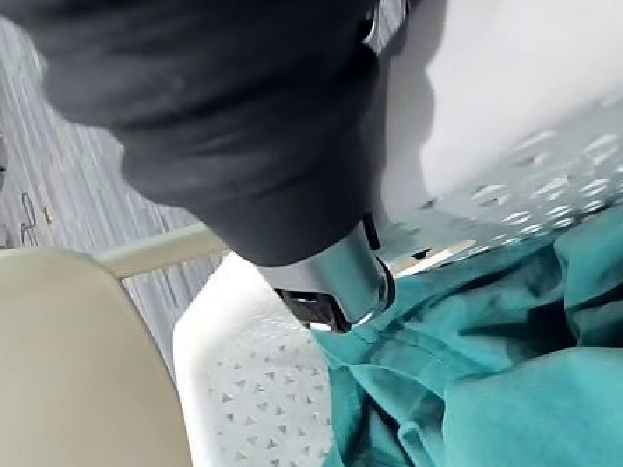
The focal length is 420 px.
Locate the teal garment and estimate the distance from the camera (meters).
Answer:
[588, 397], 0.089 meters

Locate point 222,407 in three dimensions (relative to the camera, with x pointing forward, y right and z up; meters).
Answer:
(0.206, -0.041, -0.081)

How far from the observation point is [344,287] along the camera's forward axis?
3.60 inches

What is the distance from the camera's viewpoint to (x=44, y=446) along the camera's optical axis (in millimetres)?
300

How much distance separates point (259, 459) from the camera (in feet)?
0.683

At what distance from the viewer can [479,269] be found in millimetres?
143

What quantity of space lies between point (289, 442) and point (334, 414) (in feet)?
0.101

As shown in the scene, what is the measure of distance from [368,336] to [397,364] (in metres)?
0.018

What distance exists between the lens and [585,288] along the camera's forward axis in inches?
4.56

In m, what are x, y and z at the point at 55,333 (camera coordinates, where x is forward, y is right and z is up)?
(0.311, -0.173, -0.067)

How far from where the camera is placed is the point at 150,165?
6.3cm

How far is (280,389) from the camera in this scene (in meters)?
0.215

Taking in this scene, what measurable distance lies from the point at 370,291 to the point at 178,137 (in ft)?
0.186

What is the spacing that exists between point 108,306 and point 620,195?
32.7 centimetres

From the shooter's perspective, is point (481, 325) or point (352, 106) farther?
point (481, 325)

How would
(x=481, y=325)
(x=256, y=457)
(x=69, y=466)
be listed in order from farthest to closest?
(x=69, y=466) > (x=256, y=457) > (x=481, y=325)

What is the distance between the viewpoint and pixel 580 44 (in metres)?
0.053

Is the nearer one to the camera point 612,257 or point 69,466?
point 612,257
